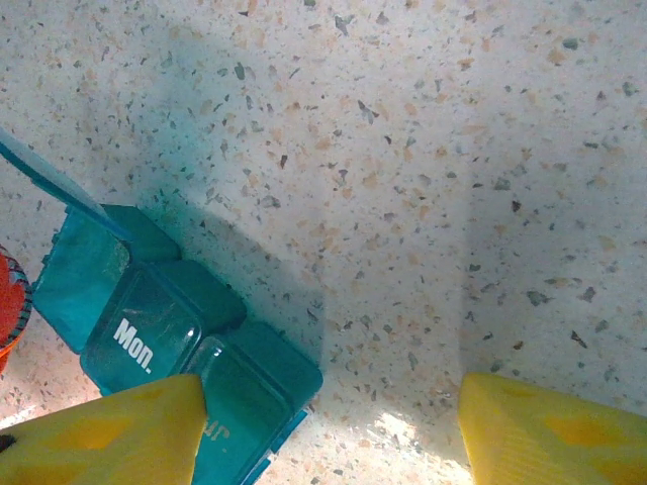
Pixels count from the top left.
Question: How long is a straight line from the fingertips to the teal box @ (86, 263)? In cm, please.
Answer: ~7.8 cm

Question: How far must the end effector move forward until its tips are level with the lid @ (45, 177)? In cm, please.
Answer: ~2.0 cm

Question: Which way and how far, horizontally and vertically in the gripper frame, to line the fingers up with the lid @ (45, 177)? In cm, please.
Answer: 6.6 cm left; 4.6 cm up

